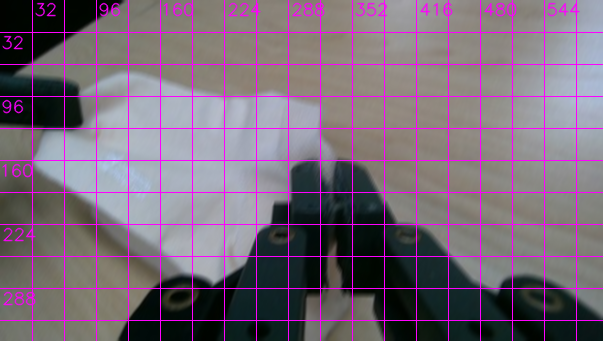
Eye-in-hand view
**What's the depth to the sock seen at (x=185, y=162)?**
about 142 millimeters

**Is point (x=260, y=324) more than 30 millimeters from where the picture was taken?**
yes

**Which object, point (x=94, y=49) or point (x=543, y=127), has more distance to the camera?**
point (x=94, y=49)

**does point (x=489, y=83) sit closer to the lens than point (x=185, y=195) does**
no

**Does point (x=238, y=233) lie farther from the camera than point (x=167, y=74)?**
no

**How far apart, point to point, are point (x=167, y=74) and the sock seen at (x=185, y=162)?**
about 198 millimeters

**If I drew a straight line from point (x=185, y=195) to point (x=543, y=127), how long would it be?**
about 191 millimeters

